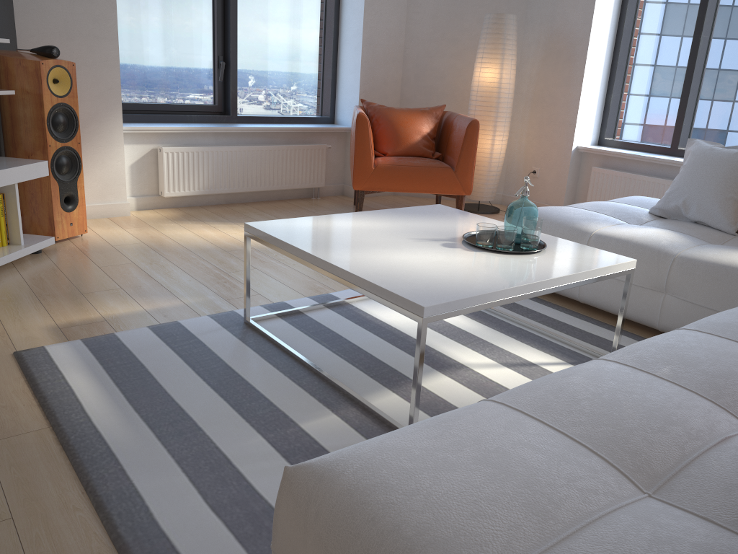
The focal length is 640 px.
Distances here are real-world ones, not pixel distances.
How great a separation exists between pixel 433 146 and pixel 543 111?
1.11 metres

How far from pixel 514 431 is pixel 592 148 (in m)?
4.31

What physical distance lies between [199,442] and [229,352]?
2.02 feet

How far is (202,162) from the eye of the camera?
15.5 ft

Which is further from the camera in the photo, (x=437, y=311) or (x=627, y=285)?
(x=627, y=285)

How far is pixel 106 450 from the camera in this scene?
178 cm

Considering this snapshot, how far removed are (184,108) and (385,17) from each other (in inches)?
71.4

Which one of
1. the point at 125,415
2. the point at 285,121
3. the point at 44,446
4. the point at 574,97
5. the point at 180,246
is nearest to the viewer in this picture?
the point at 44,446

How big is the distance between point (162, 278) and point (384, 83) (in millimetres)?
3034

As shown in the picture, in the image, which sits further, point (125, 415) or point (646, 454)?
point (125, 415)

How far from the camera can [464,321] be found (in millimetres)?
2895

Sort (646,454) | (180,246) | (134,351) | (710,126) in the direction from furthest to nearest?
(710,126) → (180,246) → (134,351) → (646,454)

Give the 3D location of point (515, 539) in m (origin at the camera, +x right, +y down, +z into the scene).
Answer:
(0.21, 0.38, 0.93)

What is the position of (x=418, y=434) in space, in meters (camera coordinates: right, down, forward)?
(0.09, 0.29, 1.18)

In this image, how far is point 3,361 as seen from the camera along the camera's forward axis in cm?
227

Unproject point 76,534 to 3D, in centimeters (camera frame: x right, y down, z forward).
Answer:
(-68, 60, 148)

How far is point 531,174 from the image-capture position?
5466 mm

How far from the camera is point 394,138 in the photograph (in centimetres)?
473

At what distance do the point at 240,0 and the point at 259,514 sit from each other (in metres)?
4.45

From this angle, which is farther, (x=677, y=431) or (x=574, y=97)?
(x=574, y=97)

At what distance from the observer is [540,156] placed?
5.37 meters

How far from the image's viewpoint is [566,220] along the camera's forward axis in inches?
125

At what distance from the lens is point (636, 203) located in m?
3.72
